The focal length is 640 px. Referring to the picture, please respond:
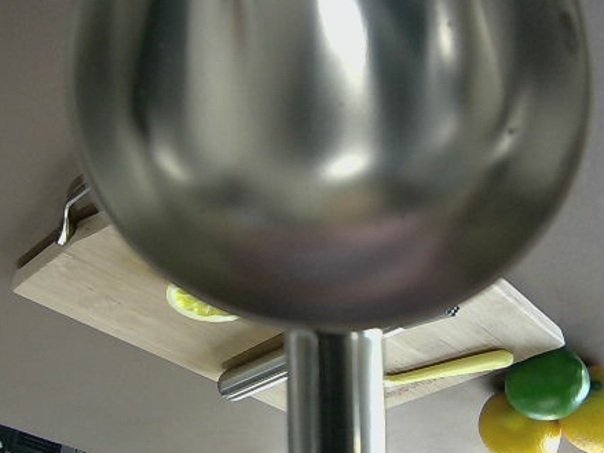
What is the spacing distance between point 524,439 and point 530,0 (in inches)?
19.08

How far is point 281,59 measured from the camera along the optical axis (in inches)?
4.09

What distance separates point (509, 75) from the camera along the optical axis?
0.384 feet

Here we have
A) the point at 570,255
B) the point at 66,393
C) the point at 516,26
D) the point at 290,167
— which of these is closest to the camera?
the point at 290,167

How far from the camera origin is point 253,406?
0.604 m

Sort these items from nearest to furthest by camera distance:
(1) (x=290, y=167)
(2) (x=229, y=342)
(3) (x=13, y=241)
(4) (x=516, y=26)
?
(1) (x=290, y=167), (4) (x=516, y=26), (3) (x=13, y=241), (2) (x=229, y=342)

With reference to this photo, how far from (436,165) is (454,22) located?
0.028 m

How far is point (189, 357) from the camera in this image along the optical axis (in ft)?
1.613

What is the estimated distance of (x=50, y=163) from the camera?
1.153 feet

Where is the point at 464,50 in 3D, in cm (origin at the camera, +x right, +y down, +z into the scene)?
(2.9, -3.1, 11.4)

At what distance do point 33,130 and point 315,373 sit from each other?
28.2 centimetres

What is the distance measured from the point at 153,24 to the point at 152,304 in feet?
1.145

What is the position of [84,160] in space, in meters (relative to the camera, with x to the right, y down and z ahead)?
(-0.038, -0.012, 0.111)

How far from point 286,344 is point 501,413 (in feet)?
1.627

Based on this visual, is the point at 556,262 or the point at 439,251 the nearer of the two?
the point at 439,251

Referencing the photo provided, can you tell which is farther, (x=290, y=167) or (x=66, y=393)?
(x=66, y=393)

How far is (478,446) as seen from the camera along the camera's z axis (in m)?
0.692

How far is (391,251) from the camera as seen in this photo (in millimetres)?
103

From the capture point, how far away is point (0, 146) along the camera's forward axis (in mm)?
341

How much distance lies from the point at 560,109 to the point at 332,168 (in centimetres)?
5.4

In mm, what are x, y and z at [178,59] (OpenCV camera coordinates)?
(-20, -27, 103)

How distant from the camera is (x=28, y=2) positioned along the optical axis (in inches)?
10.84

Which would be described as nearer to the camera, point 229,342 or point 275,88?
point 275,88
